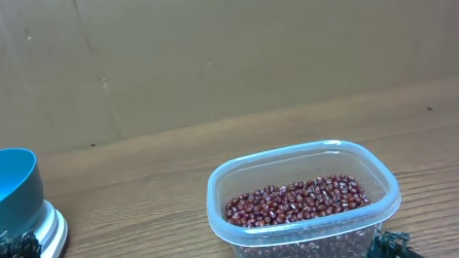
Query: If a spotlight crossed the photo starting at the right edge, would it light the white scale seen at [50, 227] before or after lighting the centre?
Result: After
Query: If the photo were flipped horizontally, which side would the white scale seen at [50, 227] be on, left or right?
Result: Right
